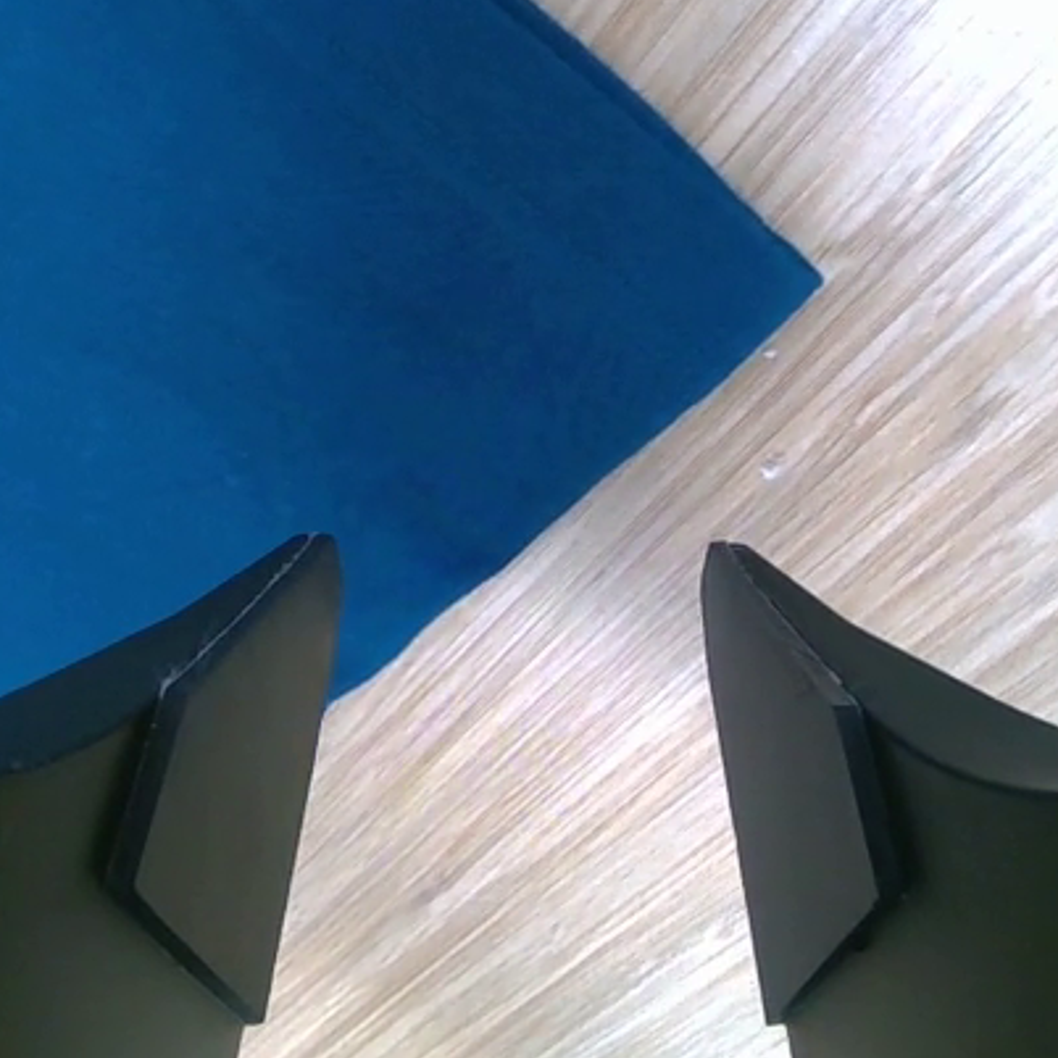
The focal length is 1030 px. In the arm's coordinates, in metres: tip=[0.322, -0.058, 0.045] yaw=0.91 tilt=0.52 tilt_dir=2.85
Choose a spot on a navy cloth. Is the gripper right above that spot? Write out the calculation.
Navy cloth: pixel (156, 217)
Spot straight below the gripper: (556, 480)
Gap right in the picture ≈ -0.068 m
Gap up in the picture ≈ 0.043 m
Picture right, in the arm's axes = (cos(yaw), sin(yaw)) = (cos(0.91), sin(0.91)) = (0.614, 0.790)
Picture up, in the arm's axes = (-sin(yaw), cos(yaw)) = (-0.790, 0.614)
Move = gap right * picture right + gap up * picture up = -0.068 * (0.614, 0.790) + 0.043 * (-0.790, 0.614) = (-0.076, -0.027) m
Goal = tip + move = (0.322, -0.058) + (-0.076, -0.027) = (0.246, -0.085) m
Length of the move = sqrt((-0.076)^2 + (-0.027)^2) = 0.081 m
Lined up (within 0.02 m)? 0.081 >= 0.02, so no
